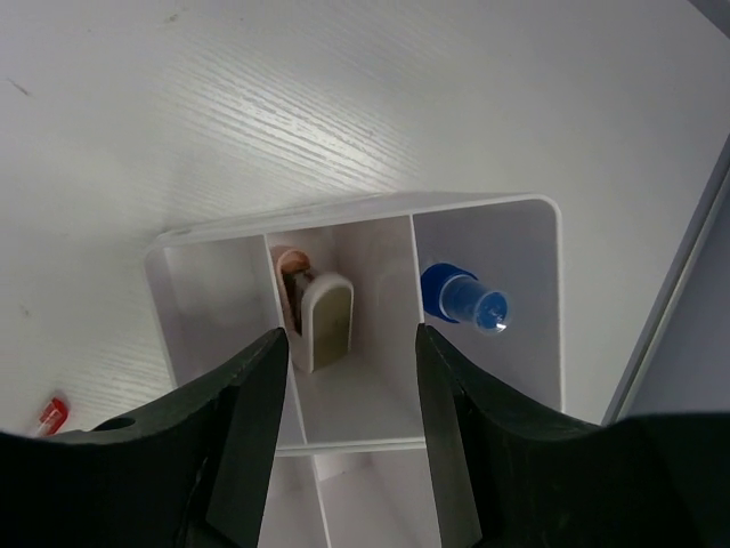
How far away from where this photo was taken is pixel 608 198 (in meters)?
0.340

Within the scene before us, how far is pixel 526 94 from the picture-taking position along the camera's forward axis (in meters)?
0.296

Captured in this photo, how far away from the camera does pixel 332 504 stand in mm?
284

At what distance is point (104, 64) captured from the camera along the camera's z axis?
0.698 feet

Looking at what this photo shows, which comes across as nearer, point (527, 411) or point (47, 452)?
point (47, 452)

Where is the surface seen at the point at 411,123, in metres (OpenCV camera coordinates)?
(0.027, -0.093, 0.273)

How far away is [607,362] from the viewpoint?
37.6 centimetres

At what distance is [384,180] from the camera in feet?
0.902

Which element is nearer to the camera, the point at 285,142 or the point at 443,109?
the point at 285,142

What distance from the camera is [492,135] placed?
0.964 feet

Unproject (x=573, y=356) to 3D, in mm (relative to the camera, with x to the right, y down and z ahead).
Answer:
(166, 64, 362)

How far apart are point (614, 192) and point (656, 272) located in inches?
3.48

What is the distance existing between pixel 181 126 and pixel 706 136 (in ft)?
1.299

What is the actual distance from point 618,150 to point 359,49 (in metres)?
0.211

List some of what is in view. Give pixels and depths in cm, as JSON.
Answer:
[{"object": "white compartmented tray", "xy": [484, 201], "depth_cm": 15.8}, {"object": "beige block", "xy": [321, 321], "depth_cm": 20.6}]

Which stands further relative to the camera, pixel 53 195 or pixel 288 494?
pixel 288 494

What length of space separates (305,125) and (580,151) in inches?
7.88

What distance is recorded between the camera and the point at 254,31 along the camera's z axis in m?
0.232
